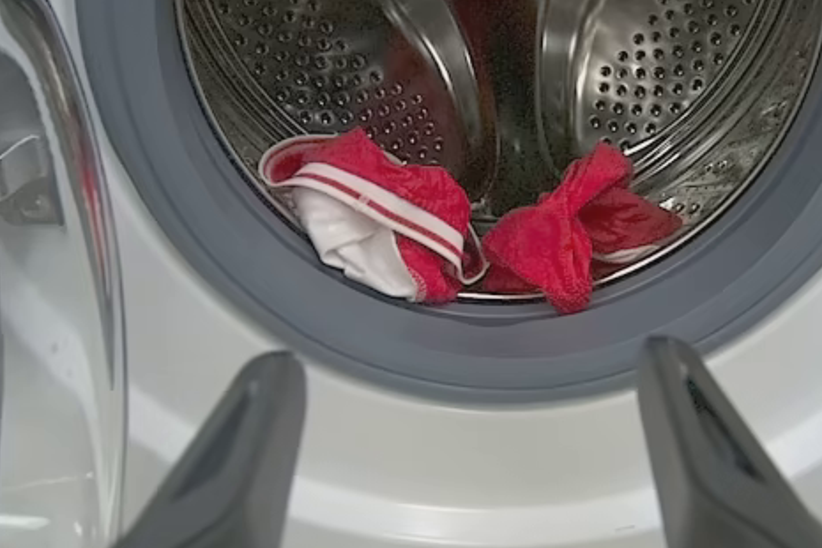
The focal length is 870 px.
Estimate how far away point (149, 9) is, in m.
0.297
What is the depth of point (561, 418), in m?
0.405
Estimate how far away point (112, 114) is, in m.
0.313
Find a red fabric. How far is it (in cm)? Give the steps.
Pixel: (594, 223)
Opposite edges: (508, 291), (630, 191)
Span in the image = sqrt((630 - 508)^2 + (291 - 191)^2) = 158 px
True span: about 7.9 cm
Depth = focal length * true span / span in the image = 870 * 7.9 / 158 = 43.5 cm
